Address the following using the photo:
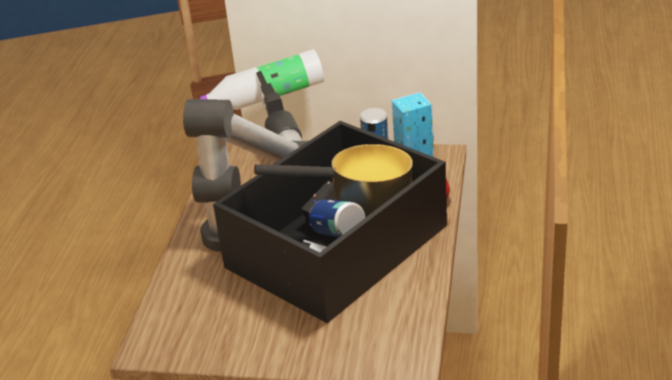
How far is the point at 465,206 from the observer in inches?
121.97

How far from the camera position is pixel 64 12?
17.592ft

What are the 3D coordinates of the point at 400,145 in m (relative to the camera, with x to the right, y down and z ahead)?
(0.141, -0.098, 2.358)

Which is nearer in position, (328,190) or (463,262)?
(328,190)

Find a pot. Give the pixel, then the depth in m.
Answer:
[357,168], 2.375 m

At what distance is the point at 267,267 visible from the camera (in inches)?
86.84

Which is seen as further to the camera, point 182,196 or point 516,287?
point 182,196

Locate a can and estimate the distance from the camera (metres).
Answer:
[334, 217], 2.173 metres

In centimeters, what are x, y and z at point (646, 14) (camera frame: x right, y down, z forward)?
(145.5, -82.3, 506.1)

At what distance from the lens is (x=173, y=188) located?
4169 mm

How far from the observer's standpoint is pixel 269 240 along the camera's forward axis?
214.9 centimetres

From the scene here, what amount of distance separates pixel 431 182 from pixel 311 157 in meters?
0.296

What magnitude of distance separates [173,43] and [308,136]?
2.324m

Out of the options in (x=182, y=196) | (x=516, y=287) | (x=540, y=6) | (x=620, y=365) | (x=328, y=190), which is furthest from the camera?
(x=540, y=6)

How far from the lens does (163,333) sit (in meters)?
2.167

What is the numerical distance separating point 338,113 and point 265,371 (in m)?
1.094

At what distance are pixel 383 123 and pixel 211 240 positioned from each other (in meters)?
0.508

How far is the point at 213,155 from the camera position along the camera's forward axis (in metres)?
2.265

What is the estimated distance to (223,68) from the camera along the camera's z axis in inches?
194.72
